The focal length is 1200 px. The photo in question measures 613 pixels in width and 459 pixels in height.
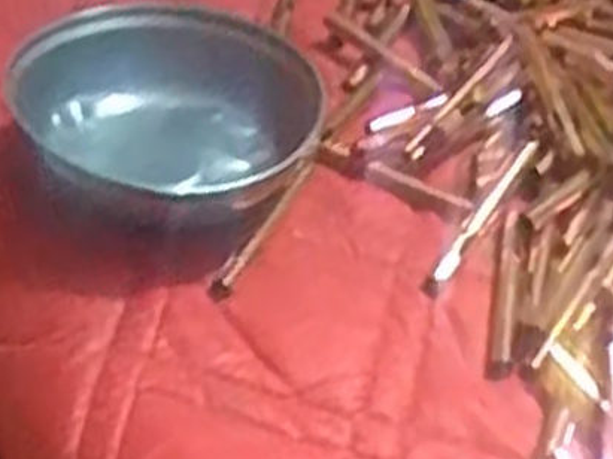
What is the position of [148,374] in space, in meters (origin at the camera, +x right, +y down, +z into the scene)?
(-0.064, 0.059, 0.479)

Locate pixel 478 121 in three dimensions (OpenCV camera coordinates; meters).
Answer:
(0.081, -0.051, 0.587)

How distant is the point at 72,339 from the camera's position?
19.46 inches

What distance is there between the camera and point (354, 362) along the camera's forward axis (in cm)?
49.4

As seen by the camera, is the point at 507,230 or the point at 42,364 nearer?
the point at 42,364

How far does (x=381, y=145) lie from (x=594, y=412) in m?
0.170

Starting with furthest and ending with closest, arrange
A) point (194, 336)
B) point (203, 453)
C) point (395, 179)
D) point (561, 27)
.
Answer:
point (561, 27) → point (395, 179) → point (194, 336) → point (203, 453)

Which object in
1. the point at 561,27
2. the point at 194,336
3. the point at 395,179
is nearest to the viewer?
the point at 194,336

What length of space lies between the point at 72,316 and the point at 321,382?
11.0cm

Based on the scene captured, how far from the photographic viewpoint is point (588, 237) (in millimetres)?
540

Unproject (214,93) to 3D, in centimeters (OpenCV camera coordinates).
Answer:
(-4.7, -6.9, 60.8)

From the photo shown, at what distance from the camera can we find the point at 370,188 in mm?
571

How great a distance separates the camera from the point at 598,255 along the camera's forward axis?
0.533 m

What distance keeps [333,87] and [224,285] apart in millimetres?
157

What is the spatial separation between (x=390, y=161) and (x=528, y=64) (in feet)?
0.302

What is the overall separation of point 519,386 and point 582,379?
2.4 cm

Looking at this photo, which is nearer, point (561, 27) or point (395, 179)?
point (395, 179)

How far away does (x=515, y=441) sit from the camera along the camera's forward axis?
0.470 metres

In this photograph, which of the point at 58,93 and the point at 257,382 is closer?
the point at 257,382

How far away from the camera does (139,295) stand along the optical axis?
51.6 centimetres

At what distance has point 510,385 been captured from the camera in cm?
48.8

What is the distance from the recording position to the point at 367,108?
0.606m

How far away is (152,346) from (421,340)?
113mm
